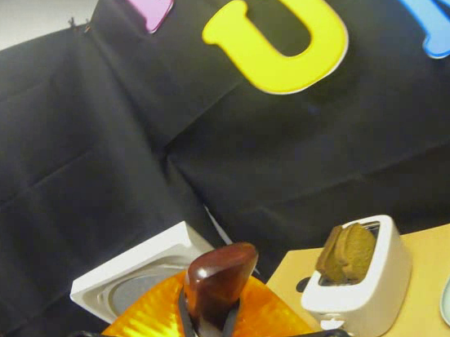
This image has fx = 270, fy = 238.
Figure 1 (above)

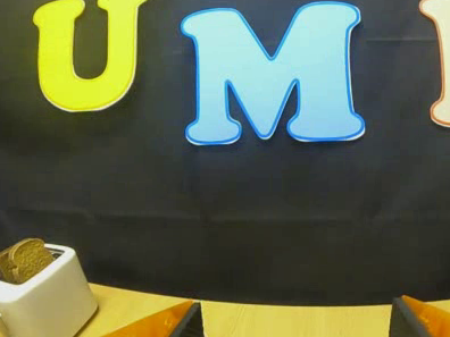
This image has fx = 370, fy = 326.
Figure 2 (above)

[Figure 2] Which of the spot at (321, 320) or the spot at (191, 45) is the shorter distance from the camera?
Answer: Comparing how far the spot at (321, 320) and the spot at (191, 45) are from the camera, the nearer is the spot at (321, 320).
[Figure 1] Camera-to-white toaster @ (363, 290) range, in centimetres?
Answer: Along the camera's viewing axis, the white toaster @ (363, 290) is 30.7 cm out.
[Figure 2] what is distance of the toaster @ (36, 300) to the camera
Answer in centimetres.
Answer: In camera coordinates, the toaster @ (36, 300) has a depth of 54.4 cm.
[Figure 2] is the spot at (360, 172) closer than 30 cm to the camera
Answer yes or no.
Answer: No
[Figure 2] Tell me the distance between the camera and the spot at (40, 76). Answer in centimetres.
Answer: The range from the camera to the spot at (40, 76) is 78.3 cm.
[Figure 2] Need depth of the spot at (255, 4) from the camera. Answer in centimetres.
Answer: From where the picture was taken, the spot at (255, 4) is about 67.1 cm away.
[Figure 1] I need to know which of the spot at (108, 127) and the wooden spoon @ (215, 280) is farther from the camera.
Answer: Measured from the camera, the farther of the spot at (108, 127) and the wooden spoon @ (215, 280) is the spot at (108, 127).
